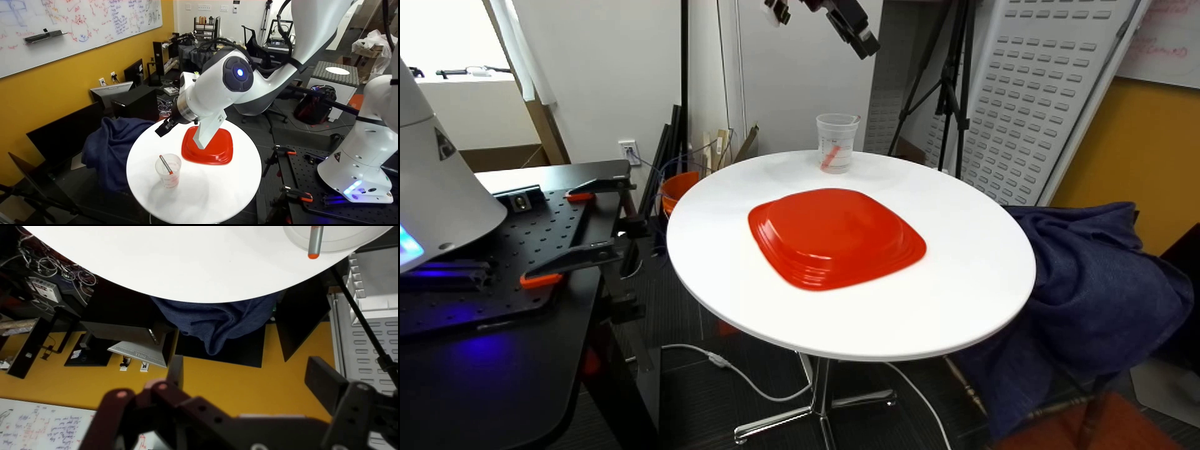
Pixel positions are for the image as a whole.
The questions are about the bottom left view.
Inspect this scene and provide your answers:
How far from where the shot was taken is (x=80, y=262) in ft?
1.503

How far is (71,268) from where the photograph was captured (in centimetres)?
168.9

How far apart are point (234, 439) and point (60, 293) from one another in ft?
7.788

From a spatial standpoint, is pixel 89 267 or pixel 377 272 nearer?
pixel 89 267

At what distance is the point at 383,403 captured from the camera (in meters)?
0.112

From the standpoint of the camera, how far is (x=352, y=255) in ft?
3.703

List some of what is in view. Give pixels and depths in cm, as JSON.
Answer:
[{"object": "cup", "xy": [351, 240], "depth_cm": 21.4}]

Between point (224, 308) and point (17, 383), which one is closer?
point (224, 308)

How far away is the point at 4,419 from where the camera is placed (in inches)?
84.90

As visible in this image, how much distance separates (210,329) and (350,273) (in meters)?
0.853

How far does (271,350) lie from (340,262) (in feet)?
1.991

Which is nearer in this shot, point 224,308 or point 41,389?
point 224,308

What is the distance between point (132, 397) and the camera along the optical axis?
0.347ft

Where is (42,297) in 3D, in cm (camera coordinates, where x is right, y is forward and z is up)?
(-147.6, 213.4, 38.1)

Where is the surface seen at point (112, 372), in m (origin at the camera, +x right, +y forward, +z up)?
(-0.734, 1.909, -0.291)

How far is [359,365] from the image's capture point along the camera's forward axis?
107.6 centimetres

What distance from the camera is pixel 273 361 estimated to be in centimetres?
141.1

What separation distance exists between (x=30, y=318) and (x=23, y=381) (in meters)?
0.780
